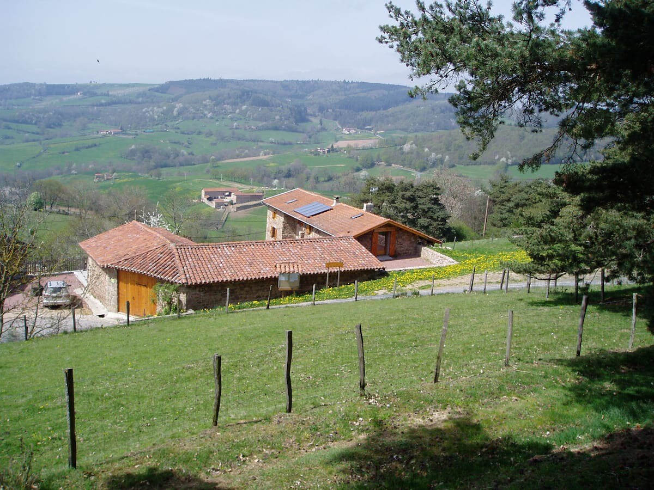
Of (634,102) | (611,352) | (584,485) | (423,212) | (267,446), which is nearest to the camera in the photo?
(584,485)

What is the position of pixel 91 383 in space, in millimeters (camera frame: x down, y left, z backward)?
(3442, 5859, -12438)

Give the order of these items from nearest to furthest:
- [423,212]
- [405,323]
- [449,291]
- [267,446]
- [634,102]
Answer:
[267,446] → [634,102] → [405,323] → [449,291] → [423,212]

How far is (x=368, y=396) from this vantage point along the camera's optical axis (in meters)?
9.81

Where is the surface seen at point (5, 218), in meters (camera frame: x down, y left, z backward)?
(-1.07, 12.74, -19.80)

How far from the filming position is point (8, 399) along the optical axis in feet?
38.2

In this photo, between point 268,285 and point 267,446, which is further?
point 268,285

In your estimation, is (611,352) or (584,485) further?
(611,352)

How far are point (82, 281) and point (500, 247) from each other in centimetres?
3195

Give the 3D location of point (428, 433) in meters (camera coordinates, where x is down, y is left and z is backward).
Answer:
(3.12, -1.67, -8.27)

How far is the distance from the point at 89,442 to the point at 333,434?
451 centimetres

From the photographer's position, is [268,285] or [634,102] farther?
[268,285]

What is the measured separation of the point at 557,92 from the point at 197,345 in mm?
12618

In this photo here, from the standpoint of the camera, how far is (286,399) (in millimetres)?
10391

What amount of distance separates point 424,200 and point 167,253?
33289mm

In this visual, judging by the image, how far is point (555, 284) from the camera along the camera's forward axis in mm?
22609

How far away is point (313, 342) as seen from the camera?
1547 cm

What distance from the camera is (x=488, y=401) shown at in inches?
371

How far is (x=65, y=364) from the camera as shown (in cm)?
1496

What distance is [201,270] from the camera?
2573cm

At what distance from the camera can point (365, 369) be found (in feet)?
40.4

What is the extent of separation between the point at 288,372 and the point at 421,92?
6.48 m

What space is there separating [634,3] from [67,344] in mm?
19233
